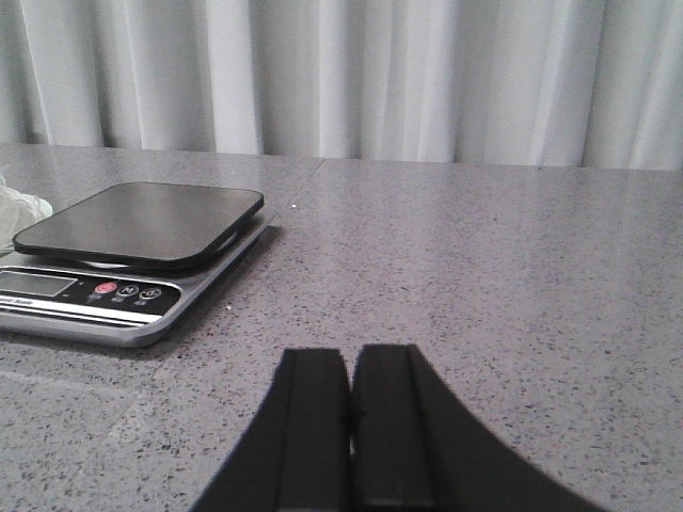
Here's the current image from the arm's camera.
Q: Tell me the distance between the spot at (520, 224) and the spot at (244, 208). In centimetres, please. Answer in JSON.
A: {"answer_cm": 25.5}
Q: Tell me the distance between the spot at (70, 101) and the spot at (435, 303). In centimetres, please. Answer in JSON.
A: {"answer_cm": 64.8}
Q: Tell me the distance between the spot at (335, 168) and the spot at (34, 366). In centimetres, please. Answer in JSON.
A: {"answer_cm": 45.4}
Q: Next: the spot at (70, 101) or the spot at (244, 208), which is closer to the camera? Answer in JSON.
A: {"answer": "spot at (244, 208)"}
